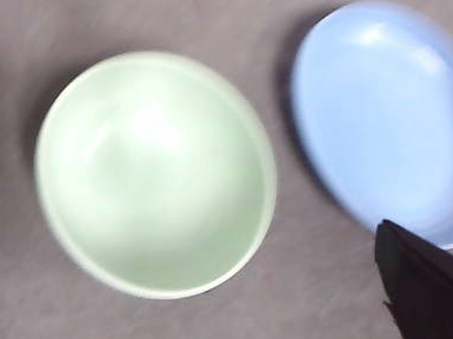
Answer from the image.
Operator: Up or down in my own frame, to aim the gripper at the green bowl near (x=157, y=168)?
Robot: Down
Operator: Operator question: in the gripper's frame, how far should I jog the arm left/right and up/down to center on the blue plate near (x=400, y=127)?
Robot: Right 178 millimetres; down 95 millimetres
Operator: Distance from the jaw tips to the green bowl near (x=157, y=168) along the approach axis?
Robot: ~203 millimetres
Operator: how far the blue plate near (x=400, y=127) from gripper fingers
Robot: ~360 millimetres
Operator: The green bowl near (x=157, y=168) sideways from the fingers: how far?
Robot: Left 16 millimetres
